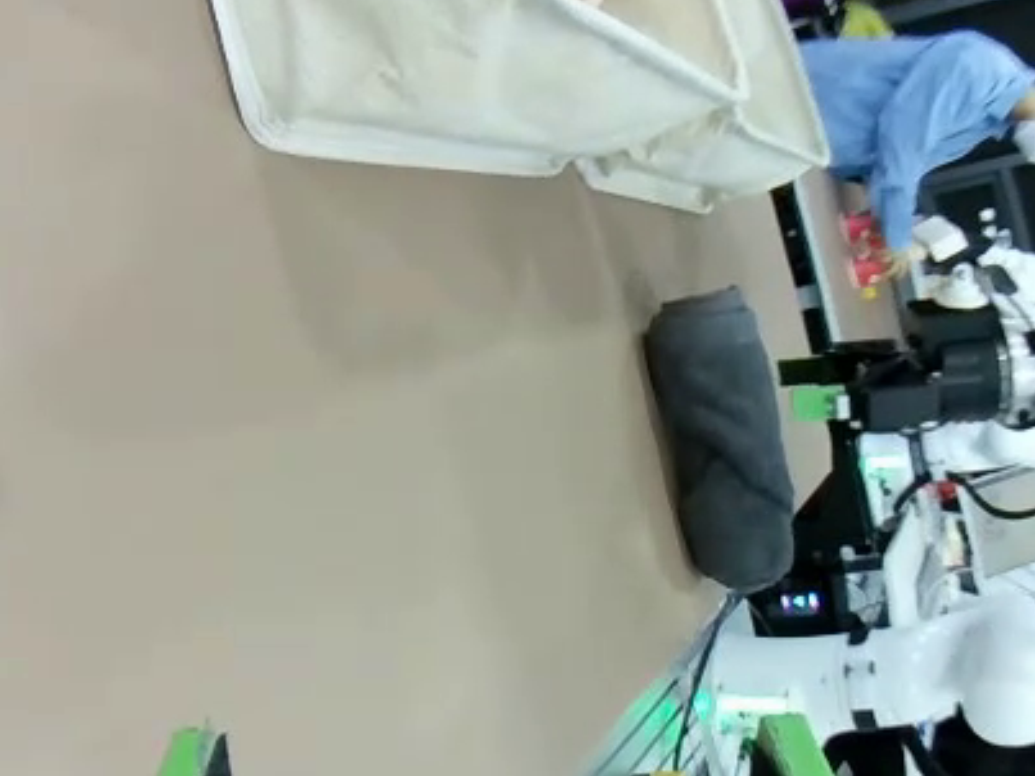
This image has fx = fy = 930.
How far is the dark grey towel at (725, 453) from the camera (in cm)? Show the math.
Real size ≈ 20.9 cm
Edge pixels: (693, 296), (754, 591)
Size in pixels = sqrt((754 - 693)^2 + (591 - 296)^2) = 301 px
Distance = focal length * real size / size in pixels = 930 * 20.9 / 301 = 64.6 cm
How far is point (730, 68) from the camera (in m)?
0.50
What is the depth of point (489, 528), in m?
0.44
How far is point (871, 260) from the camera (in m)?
2.09
